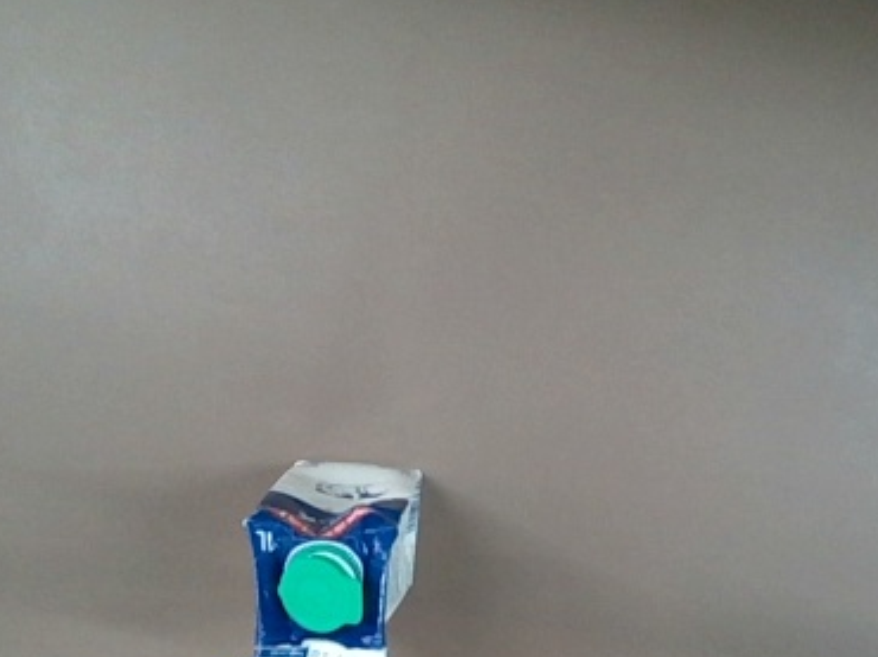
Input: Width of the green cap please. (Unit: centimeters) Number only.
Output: 3.1
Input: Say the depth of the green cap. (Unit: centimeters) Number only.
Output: 33.5
